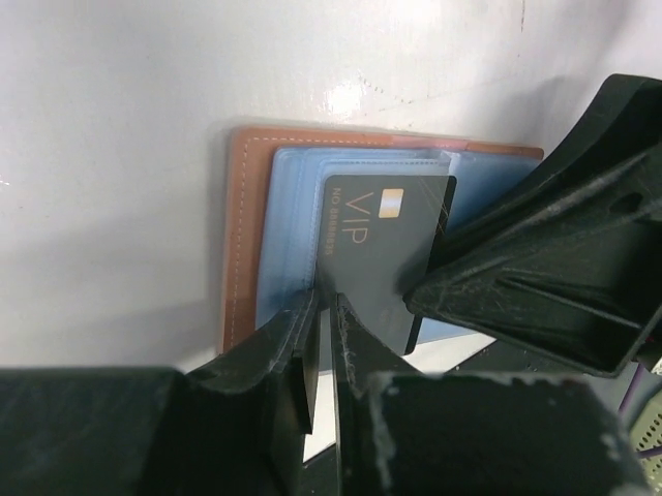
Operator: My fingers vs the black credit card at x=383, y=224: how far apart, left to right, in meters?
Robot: 0.022 to the right
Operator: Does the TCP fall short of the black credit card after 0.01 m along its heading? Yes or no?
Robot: yes
